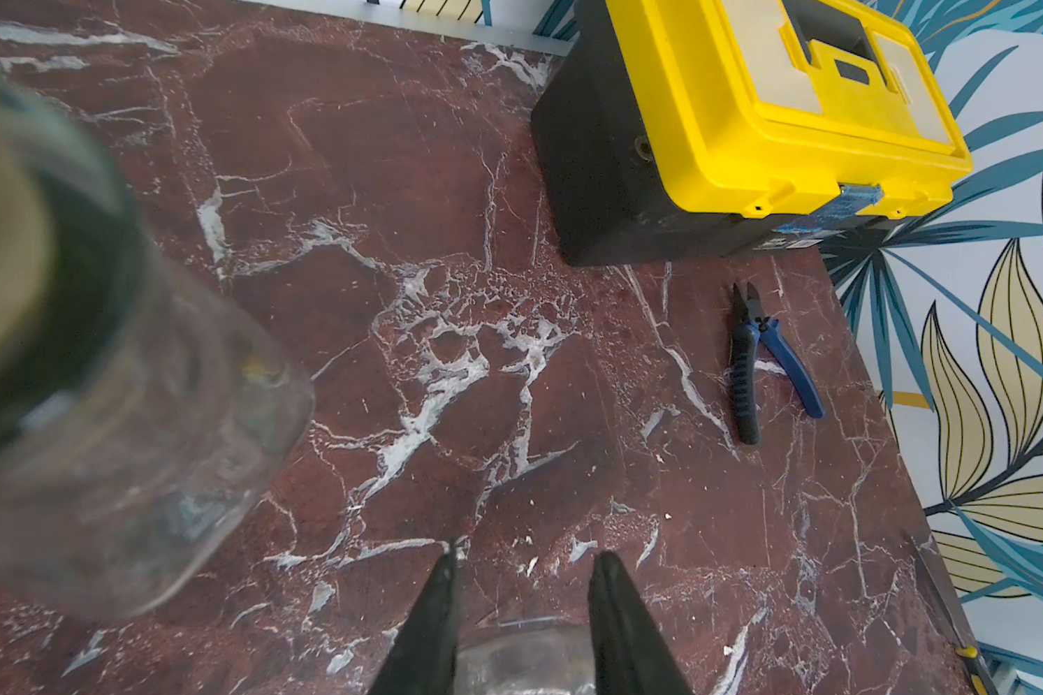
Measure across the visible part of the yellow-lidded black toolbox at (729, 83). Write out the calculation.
Real span ≈ 36.7 cm
Opposite edges: (532, 126), (917, 44)
Span in the image = √((917 - 532)² + (126 - 44)²) = 394 px
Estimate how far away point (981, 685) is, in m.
0.48
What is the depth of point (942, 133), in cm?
40.5
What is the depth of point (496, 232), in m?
0.37
